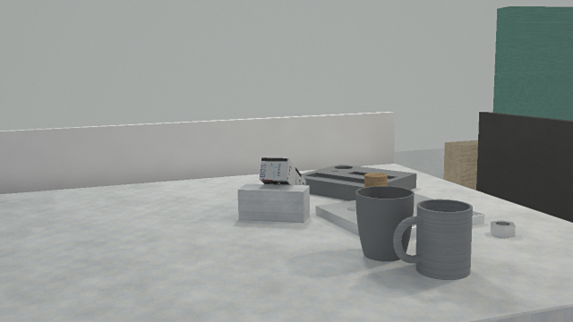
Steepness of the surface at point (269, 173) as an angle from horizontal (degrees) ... 63
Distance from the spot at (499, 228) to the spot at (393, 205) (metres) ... 0.213
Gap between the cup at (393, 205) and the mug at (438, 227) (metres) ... 0.016
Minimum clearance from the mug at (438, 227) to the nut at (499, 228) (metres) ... 0.139
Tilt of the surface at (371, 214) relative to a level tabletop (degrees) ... 87
